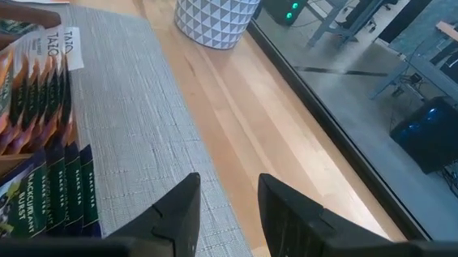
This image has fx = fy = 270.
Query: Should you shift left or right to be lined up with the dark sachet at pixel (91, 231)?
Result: left
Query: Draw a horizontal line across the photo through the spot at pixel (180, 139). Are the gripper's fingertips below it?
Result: yes
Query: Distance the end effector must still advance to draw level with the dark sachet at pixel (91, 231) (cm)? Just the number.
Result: 2.6
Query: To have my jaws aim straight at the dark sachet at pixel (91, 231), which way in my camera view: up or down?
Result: down
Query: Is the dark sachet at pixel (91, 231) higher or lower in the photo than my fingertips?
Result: lower
